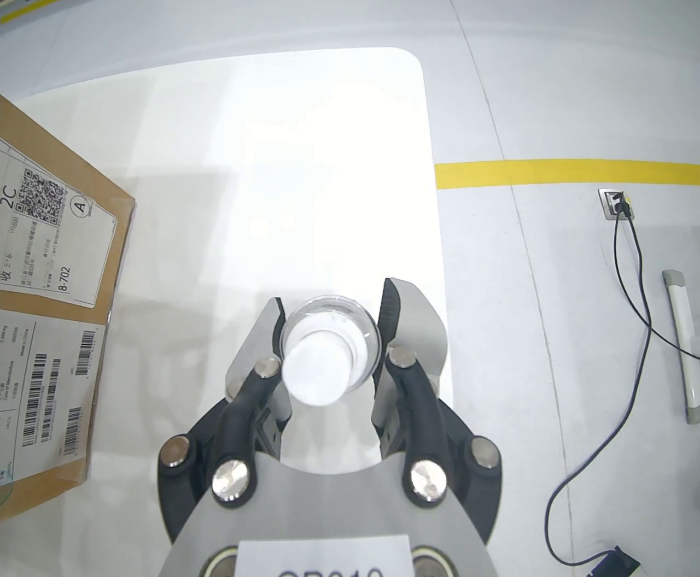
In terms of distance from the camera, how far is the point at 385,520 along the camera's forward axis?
0.06 meters

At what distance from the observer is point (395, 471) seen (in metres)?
0.06

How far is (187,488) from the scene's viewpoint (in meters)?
0.07

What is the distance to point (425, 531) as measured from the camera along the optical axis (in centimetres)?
5.5

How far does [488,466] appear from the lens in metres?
0.07

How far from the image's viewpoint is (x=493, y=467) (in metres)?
0.07

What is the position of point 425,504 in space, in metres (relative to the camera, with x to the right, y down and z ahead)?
(0.019, 0.049, 0.058)

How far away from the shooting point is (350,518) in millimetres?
56

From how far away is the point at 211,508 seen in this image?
0.06 meters

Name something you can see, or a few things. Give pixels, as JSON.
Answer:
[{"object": "white cap", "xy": [319, 364]}, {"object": "cable", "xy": [634, 307]}]
